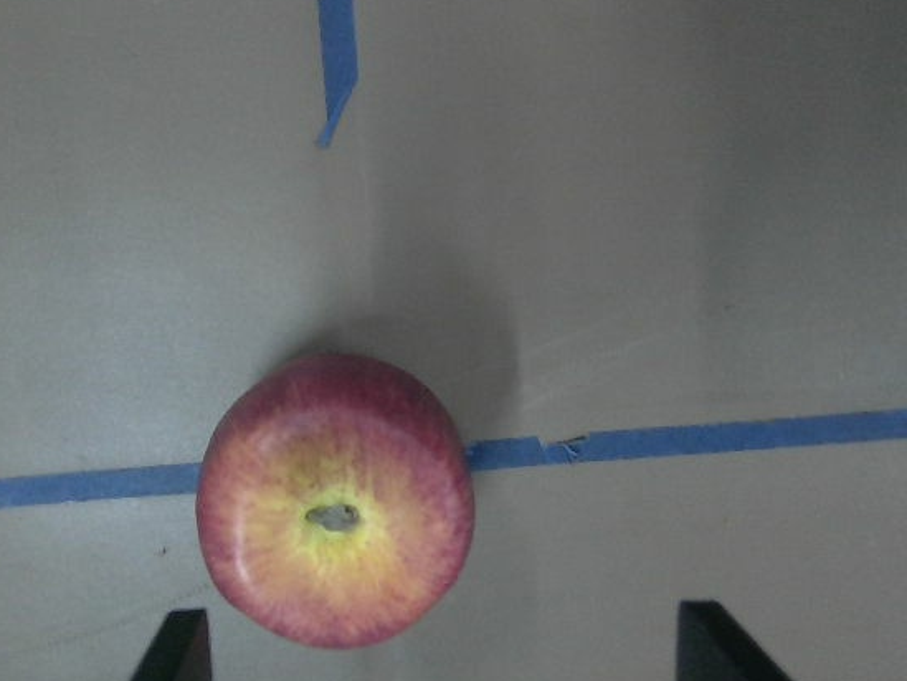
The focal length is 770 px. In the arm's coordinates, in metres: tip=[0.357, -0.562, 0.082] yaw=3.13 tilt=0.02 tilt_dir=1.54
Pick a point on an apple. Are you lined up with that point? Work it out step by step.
Apple: pixel (337, 501)
Going straight down, the gripper lands at: (431, 572)
Error right in the image ~ -0.022 m
Error up in the image ~ 0.018 m
Image right, in the arm's axes = (cos(yaw), sin(yaw)) = (cos(3.13), sin(3.13)) = (-1.000, 0.012)
Image up, in the arm's axes = (-sin(yaw), cos(yaw)) = (-0.012, -1.000)
Move = error right * image right + error up * image up = -0.022 * (-1.000, 0.012) + 0.018 * (-0.012, -1.000) = (0.022, -0.018) m
New position = tip + move = (0.357, -0.562) + (0.022, -0.018) = (0.379, -0.580) m
Distance to move = sqrt(0.022**2 + (-0.018)**2) = 0.028 m
Lined up (within 0.02 m)? 0.028 >= 0.02, so no
